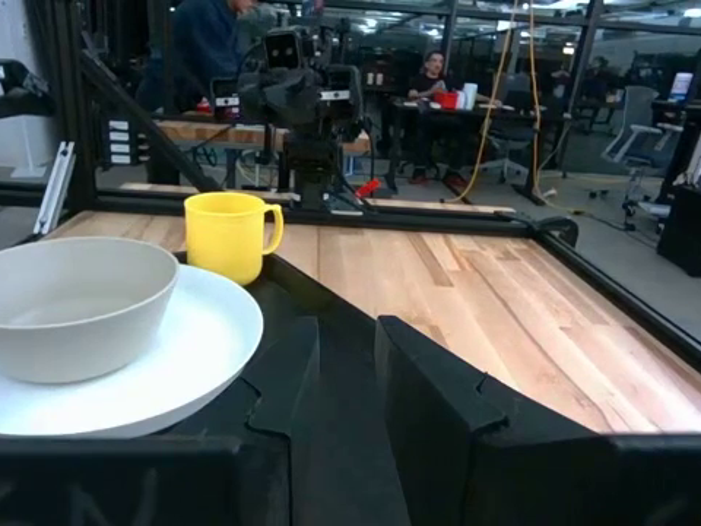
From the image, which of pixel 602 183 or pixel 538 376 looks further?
pixel 602 183

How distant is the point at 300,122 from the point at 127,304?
10.69 inches

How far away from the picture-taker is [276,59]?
1.852 ft

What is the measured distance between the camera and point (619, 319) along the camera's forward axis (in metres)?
0.548

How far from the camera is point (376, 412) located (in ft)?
1.174

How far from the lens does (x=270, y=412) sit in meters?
0.063

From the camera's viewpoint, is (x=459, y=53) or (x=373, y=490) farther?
(x=459, y=53)

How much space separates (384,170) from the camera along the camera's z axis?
14.361 feet

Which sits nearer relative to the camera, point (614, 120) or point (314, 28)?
point (314, 28)

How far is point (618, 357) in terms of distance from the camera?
47.3 centimetres

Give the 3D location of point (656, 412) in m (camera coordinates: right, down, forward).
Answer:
(0.244, 0.120, 0.397)

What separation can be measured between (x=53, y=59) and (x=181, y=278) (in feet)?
1.447

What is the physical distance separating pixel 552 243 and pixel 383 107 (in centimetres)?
375.9

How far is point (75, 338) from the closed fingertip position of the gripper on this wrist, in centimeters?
26.7

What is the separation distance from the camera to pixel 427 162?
13.780 ft

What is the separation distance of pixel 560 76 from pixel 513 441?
189.42 inches

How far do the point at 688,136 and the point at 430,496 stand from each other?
460.5 cm

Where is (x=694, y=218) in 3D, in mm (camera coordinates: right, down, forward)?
(2207, -287, 3217)

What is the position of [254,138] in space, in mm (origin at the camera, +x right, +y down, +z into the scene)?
(-334, -433, 1625)

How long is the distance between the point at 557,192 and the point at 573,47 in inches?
50.13

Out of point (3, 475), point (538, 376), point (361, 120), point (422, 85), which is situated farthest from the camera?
point (422, 85)

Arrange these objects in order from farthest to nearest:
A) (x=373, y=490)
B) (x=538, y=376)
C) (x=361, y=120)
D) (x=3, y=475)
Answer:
(x=361, y=120), (x=538, y=376), (x=373, y=490), (x=3, y=475)

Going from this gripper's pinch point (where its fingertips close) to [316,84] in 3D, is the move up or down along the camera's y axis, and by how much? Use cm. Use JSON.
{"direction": "up", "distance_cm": 22.3}

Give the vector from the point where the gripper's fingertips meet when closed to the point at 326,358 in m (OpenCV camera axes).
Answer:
(-0.023, 0.065, 0.304)

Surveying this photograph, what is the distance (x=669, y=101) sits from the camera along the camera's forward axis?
385.8 centimetres

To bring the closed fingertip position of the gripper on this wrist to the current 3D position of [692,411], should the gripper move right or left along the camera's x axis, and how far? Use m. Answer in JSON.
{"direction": "right", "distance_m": 0.275}

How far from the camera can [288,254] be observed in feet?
2.060
